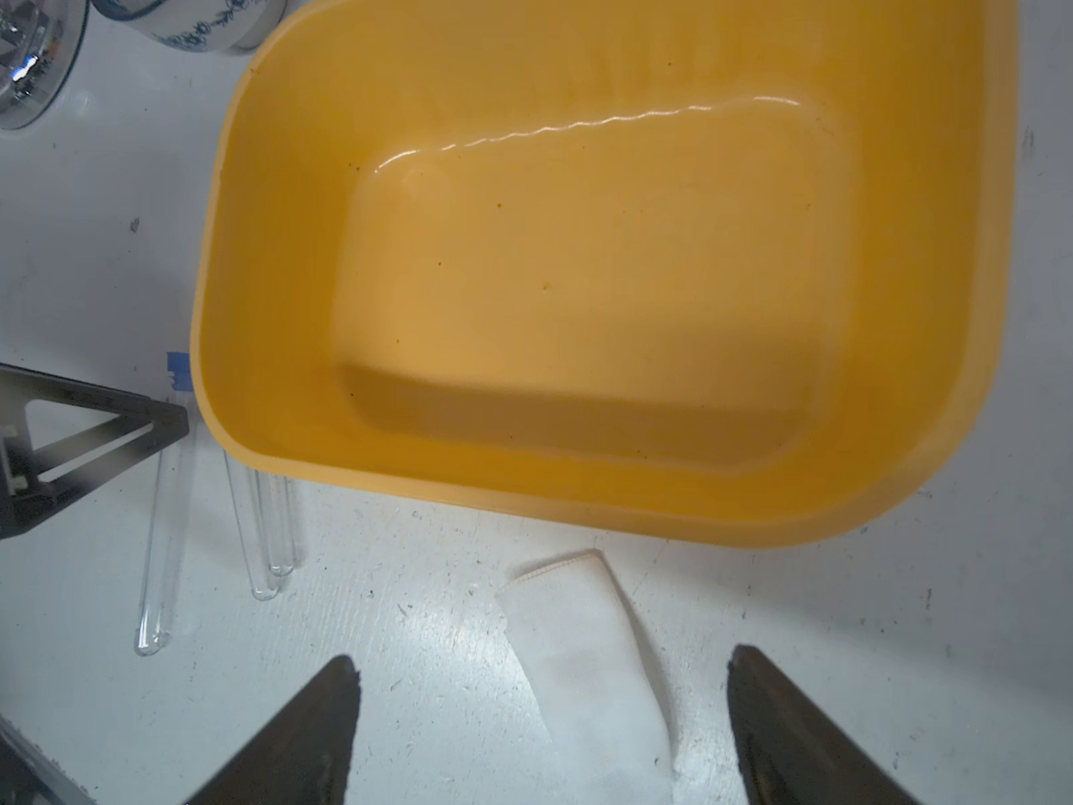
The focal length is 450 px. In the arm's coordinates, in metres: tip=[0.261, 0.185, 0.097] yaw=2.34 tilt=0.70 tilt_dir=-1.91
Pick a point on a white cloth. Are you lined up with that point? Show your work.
White cloth: pixel (583, 655)
Going straight down, the gripper lands at: (590, 594)
Gap right in the image ~ -0.002 m
Gap up in the image ~ -0.021 m
Image right, in the arm's axes = (cos(yaw), sin(yaw)) = (cos(2.34), sin(2.34)) = (-0.696, 0.718)
Image up, in the arm's axes = (-sin(yaw), cos(yaw)) = (-0.718, -0.696)
Move = gap right * image right + gap up * image up = -0.002 * (-0.696, 0.718) + (-0.021) * (-0.718, -0.696) = (0.016, 0.013) m
New position = tip + move = (0.261, 0.185) + (0.016, 0.013) = (0.277, 0.198) m
Length of the move = sqrt(0.016**2 + 0.013**2) = 0.021 m
Lined up (within 0.02 m)? 0.021 >= 0.02, so no
